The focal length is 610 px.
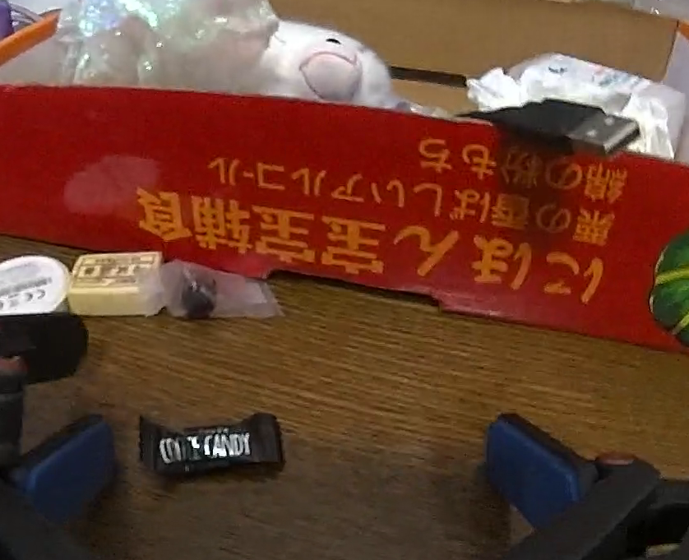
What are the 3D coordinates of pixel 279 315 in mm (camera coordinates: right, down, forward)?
(-21, 11, 197)

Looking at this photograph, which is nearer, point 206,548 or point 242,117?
point 206,548

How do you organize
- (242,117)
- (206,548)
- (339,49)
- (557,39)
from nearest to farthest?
(206,548)
(242,117)
(339,49)
(557,39)

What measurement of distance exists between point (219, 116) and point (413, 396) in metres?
0.10

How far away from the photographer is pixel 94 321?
0.19m

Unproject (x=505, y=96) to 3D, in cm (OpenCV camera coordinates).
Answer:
(5.6, -6.3, 20.0)

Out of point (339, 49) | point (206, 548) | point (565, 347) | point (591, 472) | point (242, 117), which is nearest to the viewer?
point (591, 472)

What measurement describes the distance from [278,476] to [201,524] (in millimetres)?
24

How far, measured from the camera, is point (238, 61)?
7.15 inches

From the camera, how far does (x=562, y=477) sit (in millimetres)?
101

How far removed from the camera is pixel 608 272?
174mm

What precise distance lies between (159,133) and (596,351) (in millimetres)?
155

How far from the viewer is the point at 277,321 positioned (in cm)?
19.5

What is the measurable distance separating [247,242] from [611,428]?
0.422ft

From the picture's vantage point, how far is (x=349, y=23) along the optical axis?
1.182 ft

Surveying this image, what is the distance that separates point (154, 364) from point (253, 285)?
45 mm

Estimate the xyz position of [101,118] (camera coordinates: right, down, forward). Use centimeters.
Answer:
(-7.6, -5.1, 17.7)

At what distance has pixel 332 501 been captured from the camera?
5.72 inches

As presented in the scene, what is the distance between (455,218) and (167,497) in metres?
0.11

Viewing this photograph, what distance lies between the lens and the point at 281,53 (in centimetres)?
21.0

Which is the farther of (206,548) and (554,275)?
(554,275)

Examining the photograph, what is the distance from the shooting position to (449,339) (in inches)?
7.54

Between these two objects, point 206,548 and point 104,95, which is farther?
point 104,95
